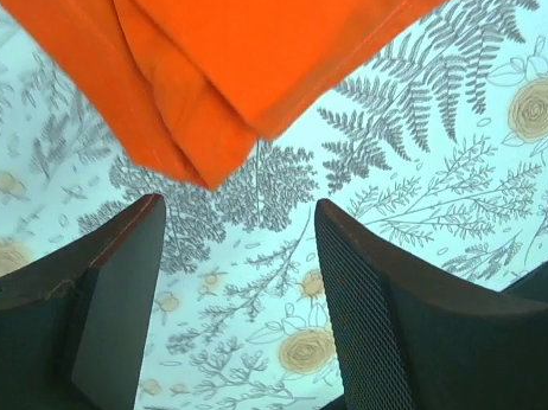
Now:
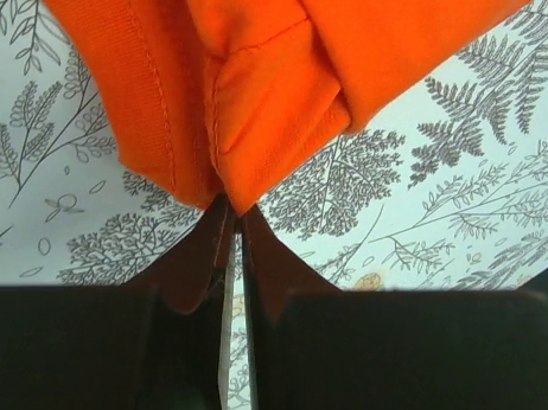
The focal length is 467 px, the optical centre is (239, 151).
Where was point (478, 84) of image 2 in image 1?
[365, 113]
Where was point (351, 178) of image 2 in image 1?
[276, 184]
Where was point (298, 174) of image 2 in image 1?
[232, 178]
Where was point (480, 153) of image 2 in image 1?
[388, 167]
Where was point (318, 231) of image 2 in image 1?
[258, 226]
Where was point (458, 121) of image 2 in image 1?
[357, 141]
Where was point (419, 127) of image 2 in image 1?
[323, 145]
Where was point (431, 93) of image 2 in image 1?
[325, 119]
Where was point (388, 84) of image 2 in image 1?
[247, 105]
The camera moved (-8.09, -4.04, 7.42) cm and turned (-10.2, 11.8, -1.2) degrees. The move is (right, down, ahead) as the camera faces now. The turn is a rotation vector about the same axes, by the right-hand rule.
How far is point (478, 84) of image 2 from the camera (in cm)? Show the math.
Match in image 1: (365, 113)
Lens distortion: small
Without the rotation = (365, 113) rotated by (10.2, -11.8, 1.2) degrees = (270, 31)
Parallax in x = 270 - 478 = -208 px
Pixels from centre = 270 - 239 = 31 px
Depth = (focal length * move right - pixels from centre * move ahead) / parallax = (467 * (-8.09) - 31 * 7.42) / (-208) = (-3778.03 - 230.02) / (-208) = -4008.05 / (-208) = 19.3 cm
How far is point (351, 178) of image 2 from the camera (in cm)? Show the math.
Match in image 1: (276, 184)
Lens distortion: small
Without the rotation = (276, 184) rotated by (10.2, -11.8, 1.2) degrees = (179, 100)
Parallax in x = 179 - 351 = -172 px
Pixels from centre = 179 - 239 = -60 px
Depth = (focal length * move right - pixels from centre * move ahead) / parallax = (467 * (-8.09) - (-60) * 7.42) / (-172) = (-3778.03 - (-445.2)) / (-172) = -3332.83 / (-172) = 19.4 cm
